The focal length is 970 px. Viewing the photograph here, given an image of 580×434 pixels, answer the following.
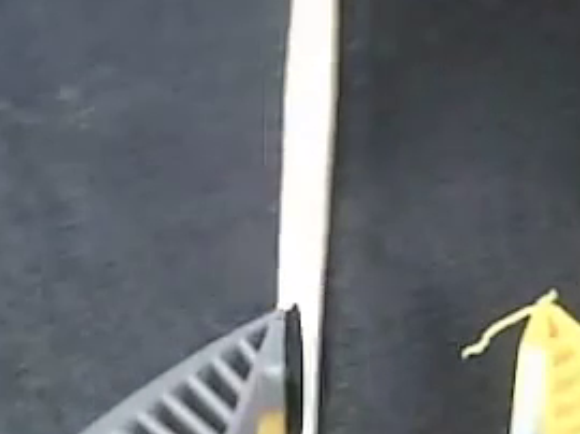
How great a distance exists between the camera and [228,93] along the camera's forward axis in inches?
5.46

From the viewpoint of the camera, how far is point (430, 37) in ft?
0.43

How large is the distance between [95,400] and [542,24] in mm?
91

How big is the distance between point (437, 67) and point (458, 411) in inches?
2.22

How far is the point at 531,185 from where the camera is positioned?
0.459 feet

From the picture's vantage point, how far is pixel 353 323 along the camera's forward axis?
151mm

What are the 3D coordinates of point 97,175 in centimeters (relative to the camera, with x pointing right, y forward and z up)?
(-2.8, 14.5, 0.6)

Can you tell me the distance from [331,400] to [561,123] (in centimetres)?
5.7

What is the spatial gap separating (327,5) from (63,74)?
39 millimetres

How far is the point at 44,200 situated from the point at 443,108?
61 mm

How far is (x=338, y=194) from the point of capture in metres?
0.14

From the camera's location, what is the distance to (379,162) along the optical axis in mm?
140

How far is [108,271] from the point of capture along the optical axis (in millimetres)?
152

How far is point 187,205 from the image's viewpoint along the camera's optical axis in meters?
0.15

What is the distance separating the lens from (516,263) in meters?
0.14

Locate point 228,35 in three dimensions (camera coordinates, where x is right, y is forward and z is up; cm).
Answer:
(-0.8, 13.5, 2.5)

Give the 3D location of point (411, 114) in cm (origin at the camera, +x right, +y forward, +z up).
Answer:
(1.7, 13.7, 1.4)

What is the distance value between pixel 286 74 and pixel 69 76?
0.101ft
